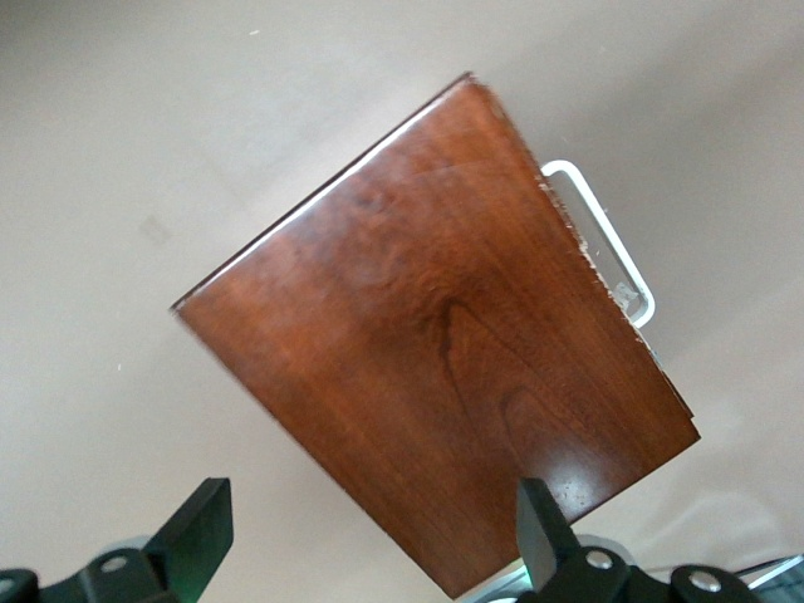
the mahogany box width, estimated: 25.2 centimeters
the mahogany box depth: 36.0 centimeters
